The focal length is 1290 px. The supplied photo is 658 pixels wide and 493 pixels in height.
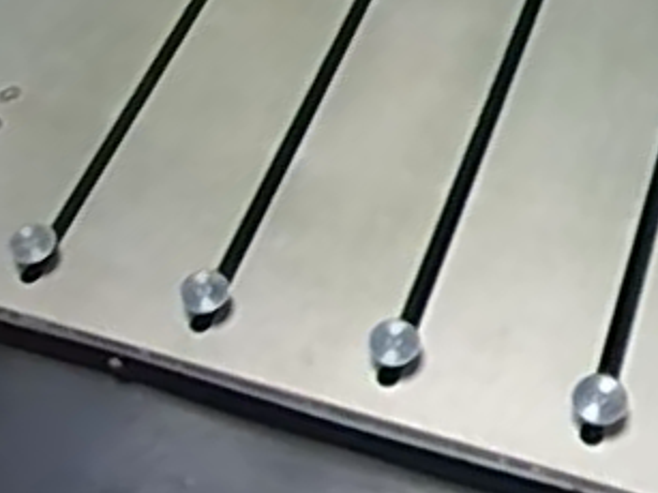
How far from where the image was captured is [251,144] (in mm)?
570

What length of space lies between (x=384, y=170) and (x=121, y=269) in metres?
0.119

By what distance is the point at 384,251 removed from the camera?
1.730 ft

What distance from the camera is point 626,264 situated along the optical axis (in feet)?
1.684

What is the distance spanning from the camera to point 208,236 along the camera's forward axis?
53.6cm

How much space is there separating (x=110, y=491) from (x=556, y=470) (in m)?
0.173

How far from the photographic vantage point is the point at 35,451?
1.704 feet

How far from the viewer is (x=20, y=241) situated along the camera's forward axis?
53.2cm

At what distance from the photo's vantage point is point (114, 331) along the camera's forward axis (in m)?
0.516

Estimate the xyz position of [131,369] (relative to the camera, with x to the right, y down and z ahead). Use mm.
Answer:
(-79, 49, 517)

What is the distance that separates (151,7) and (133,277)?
0.543 feet

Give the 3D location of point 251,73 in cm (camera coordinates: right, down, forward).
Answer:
(-3.6, -8.0, 59.6)

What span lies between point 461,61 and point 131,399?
214mm

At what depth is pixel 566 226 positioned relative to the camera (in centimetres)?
52.8

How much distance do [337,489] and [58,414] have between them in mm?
118

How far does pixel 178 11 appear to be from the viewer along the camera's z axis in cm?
62.7

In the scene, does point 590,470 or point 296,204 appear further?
point 296,204

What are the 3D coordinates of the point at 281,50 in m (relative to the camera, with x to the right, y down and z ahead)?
(-0.022, -0.092, 0.602)

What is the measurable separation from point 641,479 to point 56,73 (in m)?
0.327
